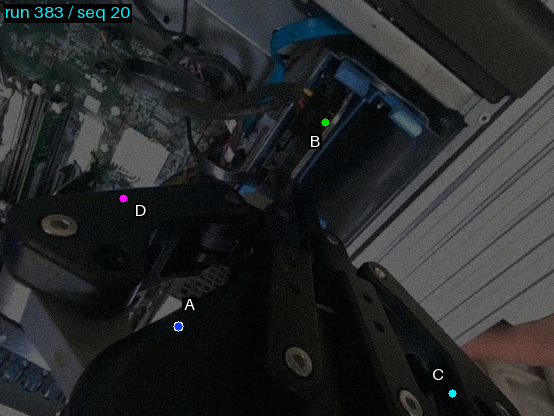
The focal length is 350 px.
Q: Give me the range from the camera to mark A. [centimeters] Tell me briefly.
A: It's 7.0 cm away.
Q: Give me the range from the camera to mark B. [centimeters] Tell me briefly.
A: That's 17.2 cm.
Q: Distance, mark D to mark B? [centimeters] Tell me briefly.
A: It's about 11.3 cm.
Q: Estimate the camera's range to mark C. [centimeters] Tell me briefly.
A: Its depth is about 8.2 cm.
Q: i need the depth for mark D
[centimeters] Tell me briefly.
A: The camera is 8.8 cm from mark D.
